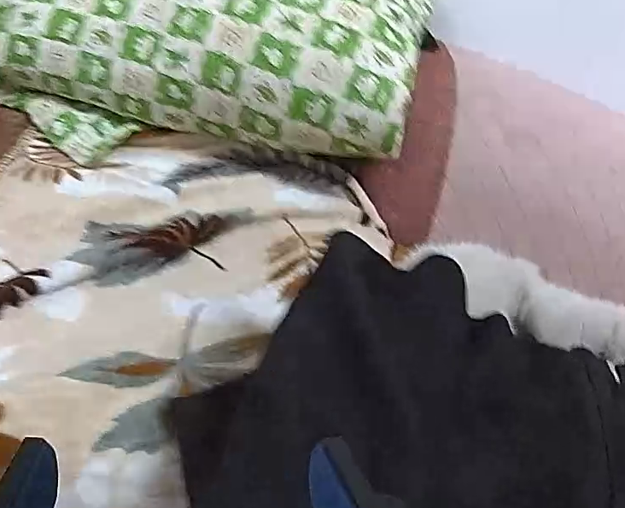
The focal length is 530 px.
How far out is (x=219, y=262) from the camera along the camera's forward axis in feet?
1.526

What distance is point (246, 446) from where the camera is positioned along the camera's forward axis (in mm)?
224

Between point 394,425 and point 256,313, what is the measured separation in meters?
0.209

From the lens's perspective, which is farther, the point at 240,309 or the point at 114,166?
the point at 114,166

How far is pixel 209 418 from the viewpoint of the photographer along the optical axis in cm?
26.8

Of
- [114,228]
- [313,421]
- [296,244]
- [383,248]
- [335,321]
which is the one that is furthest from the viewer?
[383,248]

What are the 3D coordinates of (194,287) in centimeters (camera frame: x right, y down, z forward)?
(-9.8, 2.7, 42.8)

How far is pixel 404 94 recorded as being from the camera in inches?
19.50

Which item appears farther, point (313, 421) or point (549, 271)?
point (549, 271)

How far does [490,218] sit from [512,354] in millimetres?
345

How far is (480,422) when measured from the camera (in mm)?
245

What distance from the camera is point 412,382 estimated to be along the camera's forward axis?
0.253 meters

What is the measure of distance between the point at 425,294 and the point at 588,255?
42.3 cm

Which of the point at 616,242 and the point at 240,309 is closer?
the point at 240,309

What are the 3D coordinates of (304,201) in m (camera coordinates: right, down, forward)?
(-0.008, -0.057, 0.570)

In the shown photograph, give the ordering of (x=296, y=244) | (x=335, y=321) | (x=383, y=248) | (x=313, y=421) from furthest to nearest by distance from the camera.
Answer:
(x=383, y=248) > (x=296, y=244) > (x=335, y=321) > (x=313, y=421)

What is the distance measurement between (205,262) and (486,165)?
1.175ft

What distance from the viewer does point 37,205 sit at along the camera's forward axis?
1.528 feet

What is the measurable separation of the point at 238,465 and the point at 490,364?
0.502 ft

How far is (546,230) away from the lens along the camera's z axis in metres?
0.611

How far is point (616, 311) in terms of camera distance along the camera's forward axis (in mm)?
442

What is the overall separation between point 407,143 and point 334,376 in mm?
422

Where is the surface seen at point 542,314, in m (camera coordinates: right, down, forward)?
(0.198, 0.045, 0.417)
